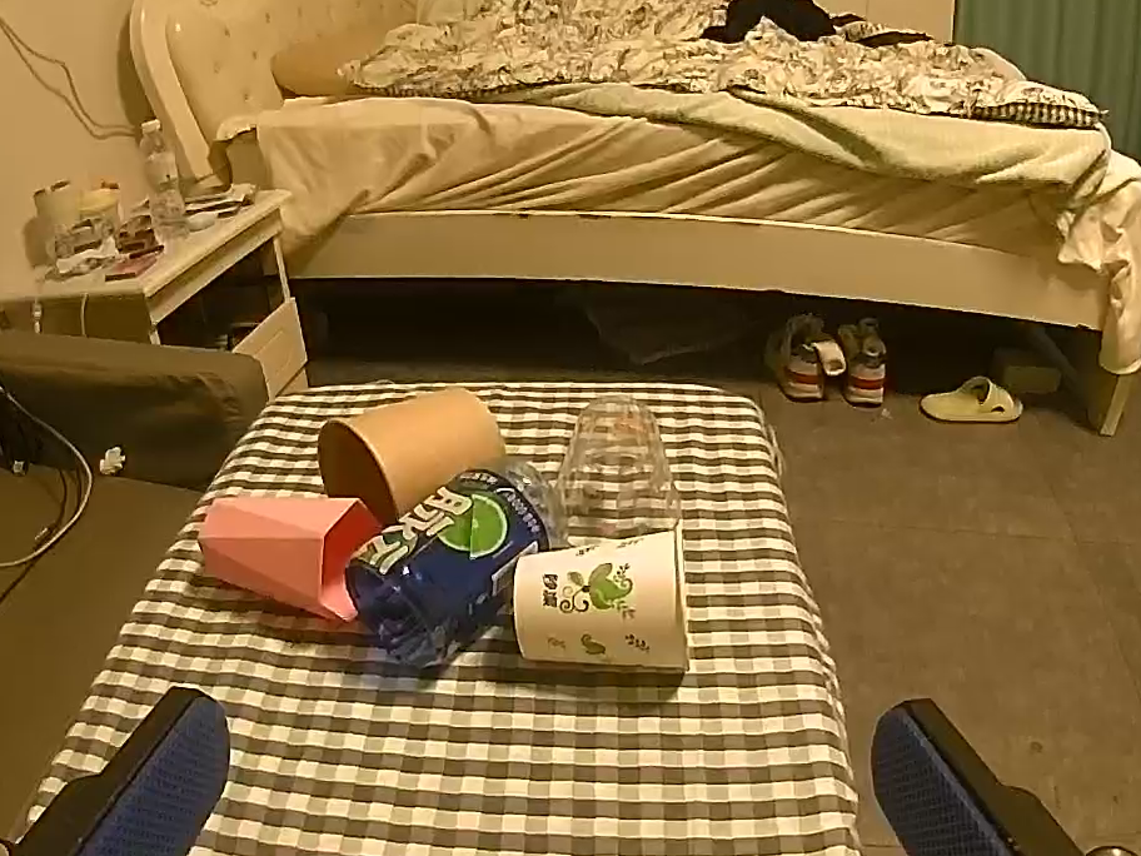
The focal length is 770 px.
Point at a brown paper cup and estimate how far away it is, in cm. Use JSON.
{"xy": [392, 456], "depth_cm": 41.1}
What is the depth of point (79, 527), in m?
0.800
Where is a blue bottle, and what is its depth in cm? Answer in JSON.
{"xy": [427, 586], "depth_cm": 35.8}
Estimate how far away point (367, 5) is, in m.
2.040
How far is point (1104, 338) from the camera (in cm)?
128.2
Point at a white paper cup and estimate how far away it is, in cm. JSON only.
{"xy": [601, 603], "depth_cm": 34.9}
